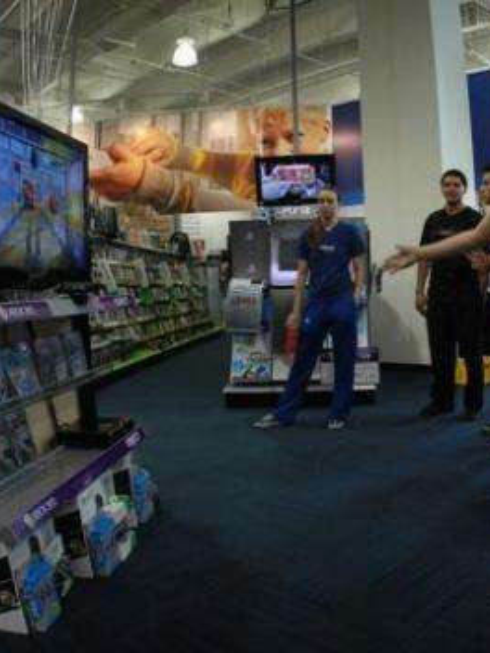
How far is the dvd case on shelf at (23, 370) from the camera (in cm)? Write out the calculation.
Endpoints: (14, 345), (29, 397)
Real span ≈ 19.1 cm
Apparent span = √((29 − 14)² + (397 − 345)²) = 54 px
Focal length ≈ 710 px
Depth = focal length × real span ÷ apparent span = 710 × 19.1 ÷ 54 = 251.1 cm
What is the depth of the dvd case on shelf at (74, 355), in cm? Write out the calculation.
Endpoints: (71, 327), (79, 377)
Real span ≈ 20.7 cm
Apparent span = √((79 − 71)² + (377 − 327)²) = 51 px
Depth = focal length × real span ÷ apparent span = 710 × 20.7 ÷ 51 = 288.2 cm
